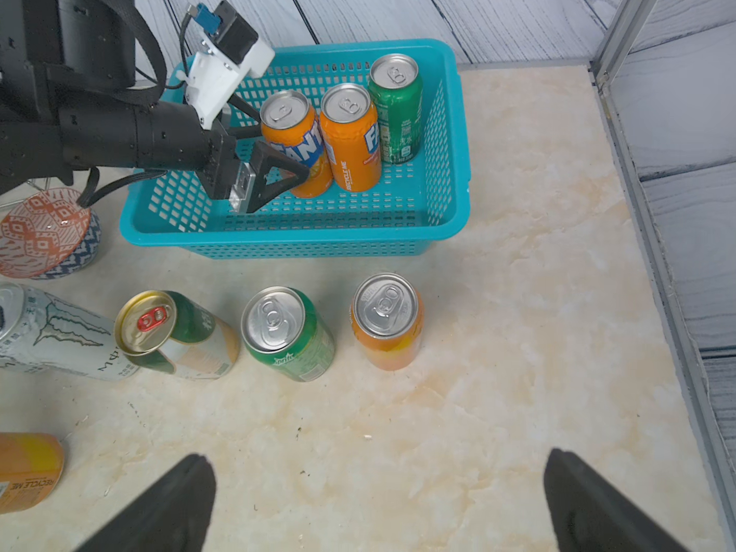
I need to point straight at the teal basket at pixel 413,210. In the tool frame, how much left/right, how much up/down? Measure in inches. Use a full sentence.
Aligning the claw with the teal basket at pixel 413,210 in gripper coordinates takes 1.5 inches to the right and 2.3 inches down.
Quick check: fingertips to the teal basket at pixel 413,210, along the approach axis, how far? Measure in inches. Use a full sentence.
For the fingertips to be even with the teal basket at pixel 413,210, the arm must advance 14.3 inches.
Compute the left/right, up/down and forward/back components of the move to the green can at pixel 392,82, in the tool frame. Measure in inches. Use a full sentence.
The fingertips will meet the green can at pixel 392,82 after a gripper-frame move of 0.4 inches to the right, 3.1 inches up and 14.1 inches forward.
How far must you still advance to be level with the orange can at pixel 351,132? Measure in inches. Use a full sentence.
Along the tool axis, the orange can at pixel 351,132 sits beyond the tool tip by 12.8 inches.
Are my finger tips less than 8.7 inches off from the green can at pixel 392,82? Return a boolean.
False
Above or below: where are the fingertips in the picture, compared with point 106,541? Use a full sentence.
In the picture, the fingertips are above point 106,541.
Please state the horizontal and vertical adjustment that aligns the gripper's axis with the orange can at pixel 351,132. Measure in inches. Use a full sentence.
For the TCP to aim directly at the orange can at pixel 351,132, the required in-plane correction is 1.4 inches to the left and 1.4 inches up.
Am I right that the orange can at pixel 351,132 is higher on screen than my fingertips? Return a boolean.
True.
